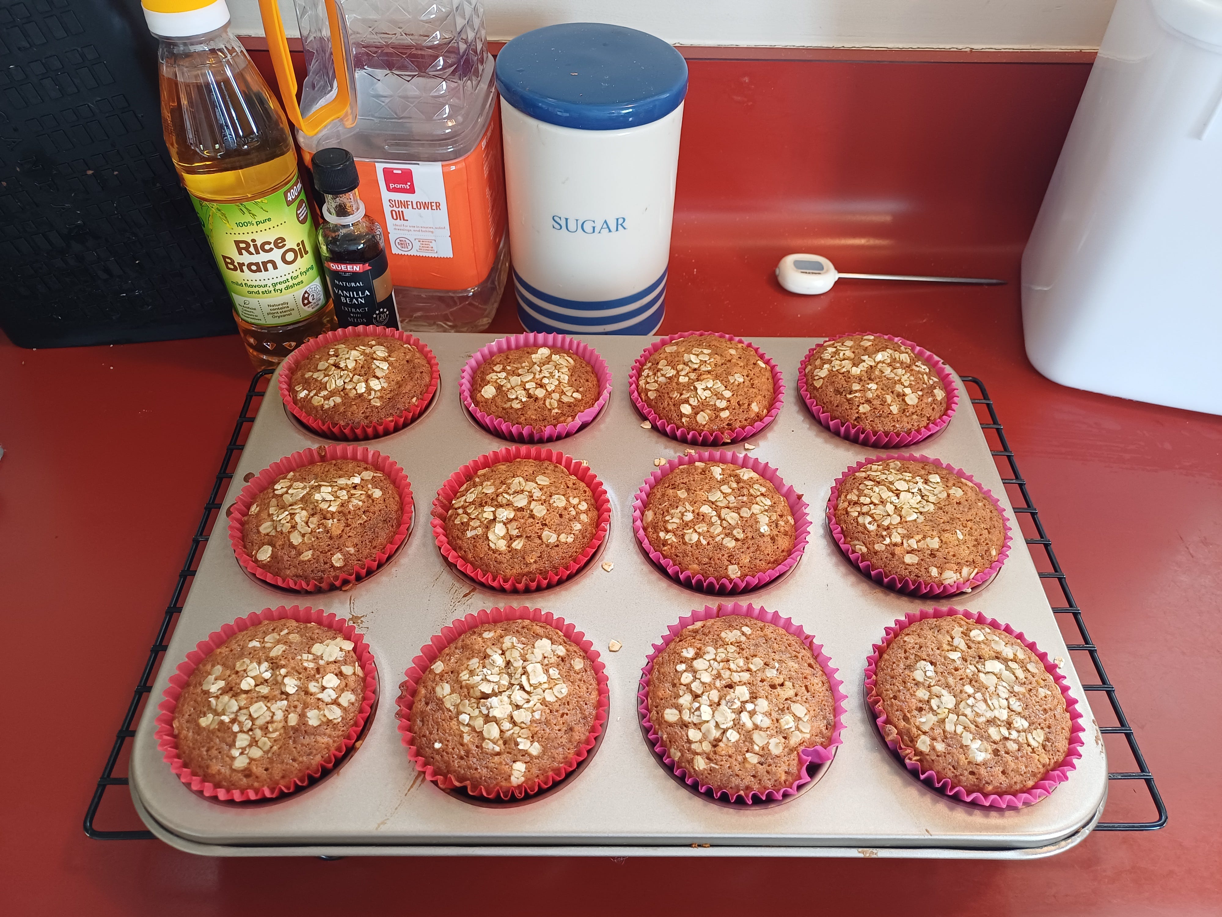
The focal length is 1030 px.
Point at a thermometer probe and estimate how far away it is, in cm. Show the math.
Position in the image: (825, 274)
Edges: (776, 272), (1004, 281)
Span in the image = sqrt((1004 - 776)^2 + (281 - 272)^2) = 228 px
Actual span ≈ 13.4 cm
Distance from the camera = focal length * actual span / span in the image = 1030 * 13.4 / 228 = 60.5 cm
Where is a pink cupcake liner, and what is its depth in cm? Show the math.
Position in the image: (217, 642)
Edges: (165, 755), (363, 642)
Span in the image = sqrt((363 - 165)^2 + (755 - 642)^2) = 228 px
Actual span ≈ 8.9 cm
Distance from the camera = focal length * actual span / span in the image = 1030 * 8.9 / 228 = 40.2 cm
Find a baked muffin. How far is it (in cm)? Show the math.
Position in the image: (269, 705)
Edges: (184, 758), (352, 653)
Span in the image = sqrt((352 - 184)^2 + (758 - 653)^2) = 198 px
Actual span ≈ 7.5 cm
Distance from the camera = focal length * actual span / span in the image = 1030 * 7.5 / 198 = 39.0 cm
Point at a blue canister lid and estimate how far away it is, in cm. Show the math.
Position in the image: (592, 76)
Edges: (496, 71), (685, 81)
Span in the image = sqrt((685 - 496)^2 + (81 - 71)^2) = 189 px
Actual span ≈ 8.4 cm
Distance from the camera = focal length * actual span / span in the image = 1030 * 8.4 / 189 = 45.8 cm
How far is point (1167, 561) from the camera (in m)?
0.50
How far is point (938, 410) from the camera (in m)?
0.49
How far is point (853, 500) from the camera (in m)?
0.45
